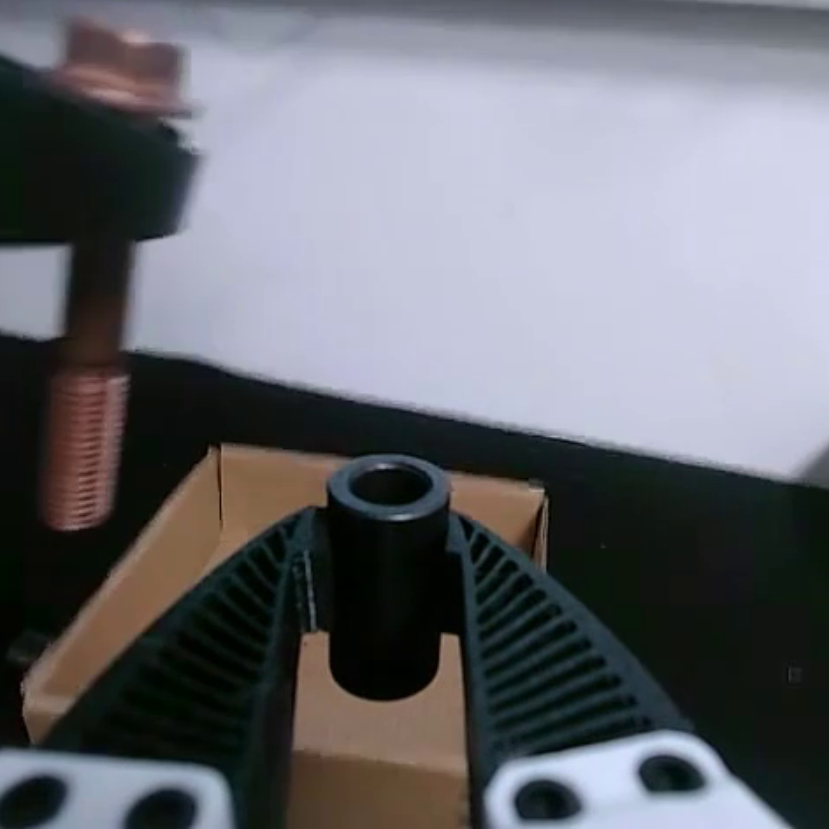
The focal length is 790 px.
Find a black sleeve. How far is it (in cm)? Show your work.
Pixel: (385, 592)
Opposite edges: (388, 455), (388, 699)
Apparent size = 699 - 455 = 244 px
Real size ~ 4.1 cm
Distance = focal length * real size / apparent size = 790 * 4.1 / 244 = 13.3 cm
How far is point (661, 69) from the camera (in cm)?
40.4
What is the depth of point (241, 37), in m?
0.458
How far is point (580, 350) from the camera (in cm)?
48.0
